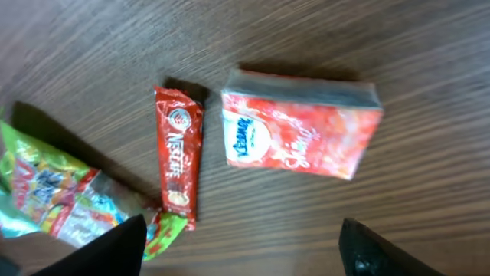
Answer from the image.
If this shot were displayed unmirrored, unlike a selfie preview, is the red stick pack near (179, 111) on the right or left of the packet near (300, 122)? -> left
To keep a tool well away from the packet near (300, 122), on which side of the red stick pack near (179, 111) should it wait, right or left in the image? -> left
